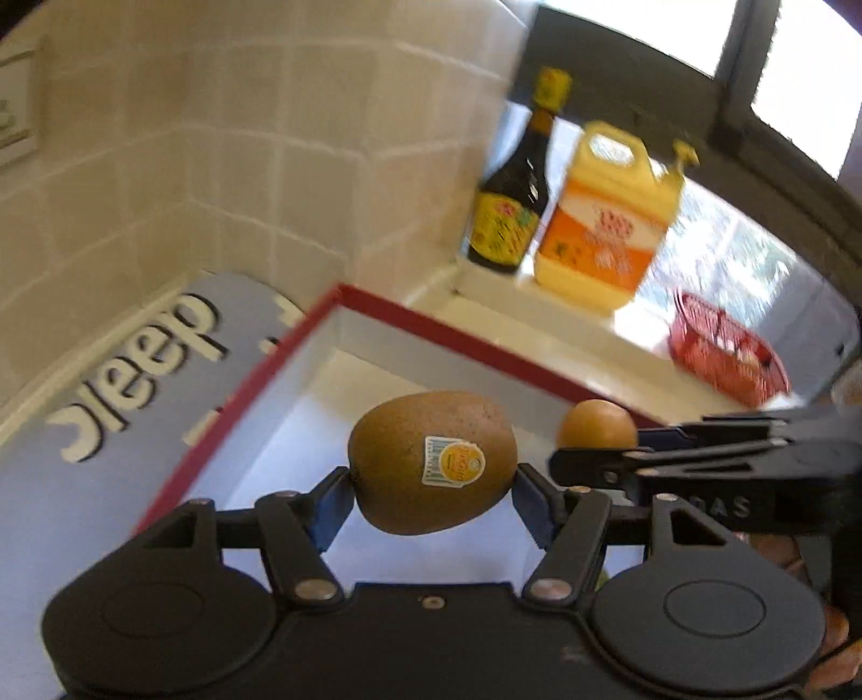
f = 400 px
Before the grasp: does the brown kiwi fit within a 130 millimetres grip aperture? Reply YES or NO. YES
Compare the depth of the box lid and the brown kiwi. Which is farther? The box lid
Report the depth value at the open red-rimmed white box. 275 millimetres
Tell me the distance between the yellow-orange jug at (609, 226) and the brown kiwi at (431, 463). 415 millimetres
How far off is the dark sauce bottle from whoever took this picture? 440 millimetres
